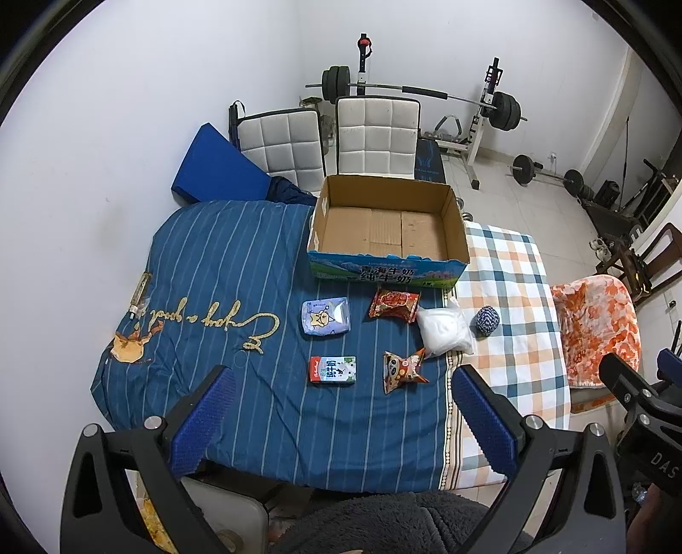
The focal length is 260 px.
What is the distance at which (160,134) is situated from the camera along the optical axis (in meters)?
0.55

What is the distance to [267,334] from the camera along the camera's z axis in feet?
1.78

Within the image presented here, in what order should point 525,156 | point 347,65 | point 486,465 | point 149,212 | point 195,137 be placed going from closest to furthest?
point 486,465 < point 149,212 < point 195,137 < point 347,65 < point 525,156

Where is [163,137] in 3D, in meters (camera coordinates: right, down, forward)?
(-0.554, -0.468, 0.567)

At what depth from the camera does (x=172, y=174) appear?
66.1cm

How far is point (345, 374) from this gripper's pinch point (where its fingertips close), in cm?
37.1

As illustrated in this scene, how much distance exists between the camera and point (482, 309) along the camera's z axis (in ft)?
1.71

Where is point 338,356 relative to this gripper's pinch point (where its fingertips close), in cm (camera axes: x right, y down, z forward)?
(-0.8, 10.2, 39.2)

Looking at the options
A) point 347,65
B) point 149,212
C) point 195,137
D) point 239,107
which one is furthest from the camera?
point 347,65

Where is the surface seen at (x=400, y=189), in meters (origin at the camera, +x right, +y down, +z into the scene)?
(0.151, -0.261, 0.643)

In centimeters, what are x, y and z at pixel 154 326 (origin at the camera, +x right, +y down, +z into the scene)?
(-47.6, 9.5, 53.7)

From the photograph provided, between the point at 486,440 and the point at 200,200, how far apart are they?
944mm

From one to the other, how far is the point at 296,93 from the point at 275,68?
1.547 feet

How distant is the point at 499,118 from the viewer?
4.513 feet

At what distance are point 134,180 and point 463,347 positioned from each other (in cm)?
93.2

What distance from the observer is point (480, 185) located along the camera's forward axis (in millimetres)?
1871

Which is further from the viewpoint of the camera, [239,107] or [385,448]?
[239,107]

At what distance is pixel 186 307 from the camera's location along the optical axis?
0.56m

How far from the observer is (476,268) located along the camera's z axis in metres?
0.61

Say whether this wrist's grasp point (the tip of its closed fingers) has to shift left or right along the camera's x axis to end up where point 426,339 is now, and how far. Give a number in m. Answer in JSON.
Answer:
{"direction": "right", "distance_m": 0.169}

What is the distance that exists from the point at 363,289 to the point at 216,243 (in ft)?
1.35

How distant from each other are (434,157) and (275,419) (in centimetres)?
197.0

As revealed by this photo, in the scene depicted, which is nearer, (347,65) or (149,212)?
(149,212)

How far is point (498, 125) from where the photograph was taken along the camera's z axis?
4.732ft

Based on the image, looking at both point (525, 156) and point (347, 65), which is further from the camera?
point (525, 156)

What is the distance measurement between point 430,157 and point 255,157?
1.33 metres

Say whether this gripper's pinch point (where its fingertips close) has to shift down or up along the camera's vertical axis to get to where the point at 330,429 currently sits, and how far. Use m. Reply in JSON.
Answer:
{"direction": "down", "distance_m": 0.233}
